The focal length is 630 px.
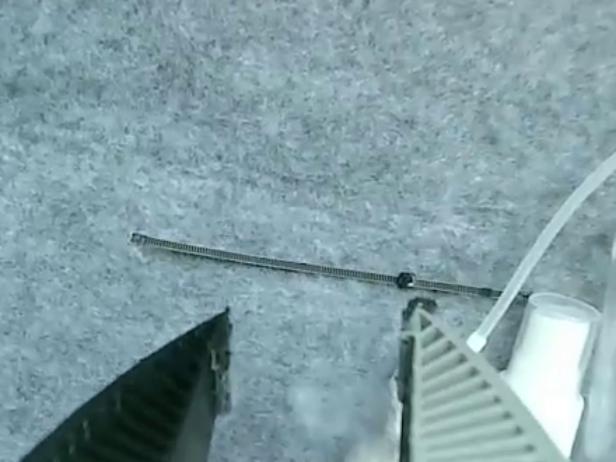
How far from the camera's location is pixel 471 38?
16.1 centimetres

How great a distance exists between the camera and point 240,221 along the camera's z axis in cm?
17.6

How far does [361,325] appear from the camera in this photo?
18.4 centimetres

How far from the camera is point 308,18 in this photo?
161 mm

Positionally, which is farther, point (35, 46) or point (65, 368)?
point (65, 368)

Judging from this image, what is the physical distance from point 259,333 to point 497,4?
0.11 metres

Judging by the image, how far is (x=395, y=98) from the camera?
16.5 centimetres

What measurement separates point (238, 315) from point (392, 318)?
0.04 m

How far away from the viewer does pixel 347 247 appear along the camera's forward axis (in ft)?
0.58

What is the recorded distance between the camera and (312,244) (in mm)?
177

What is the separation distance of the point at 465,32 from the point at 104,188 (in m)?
0.10

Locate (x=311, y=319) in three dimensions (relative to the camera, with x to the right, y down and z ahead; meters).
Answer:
(0.001, 0.026, 0.184)

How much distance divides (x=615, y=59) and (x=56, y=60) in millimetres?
141

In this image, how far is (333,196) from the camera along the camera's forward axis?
6.83 inches

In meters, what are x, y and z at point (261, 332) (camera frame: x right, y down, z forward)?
(-0.014, 0.030, 0.185)

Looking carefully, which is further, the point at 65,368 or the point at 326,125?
the point at 65,368

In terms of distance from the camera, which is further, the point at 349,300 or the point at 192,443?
the point at 349,300

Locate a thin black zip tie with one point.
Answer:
[296, 266]
